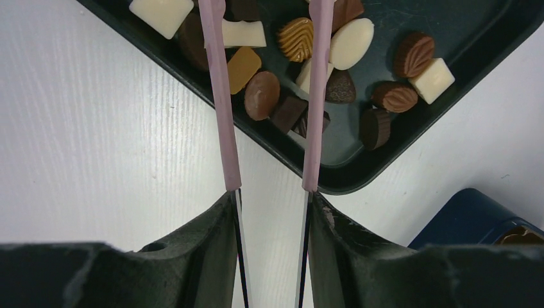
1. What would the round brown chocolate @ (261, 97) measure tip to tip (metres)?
~0.035 m.
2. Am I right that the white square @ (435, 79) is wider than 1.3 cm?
Yep.
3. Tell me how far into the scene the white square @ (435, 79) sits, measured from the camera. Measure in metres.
~0.218 m.
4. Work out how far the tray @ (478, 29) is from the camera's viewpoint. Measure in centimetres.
~22.3 cm.
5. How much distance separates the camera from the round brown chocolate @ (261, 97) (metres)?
~0.197 m.
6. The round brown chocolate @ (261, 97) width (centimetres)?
~2.4 cm.
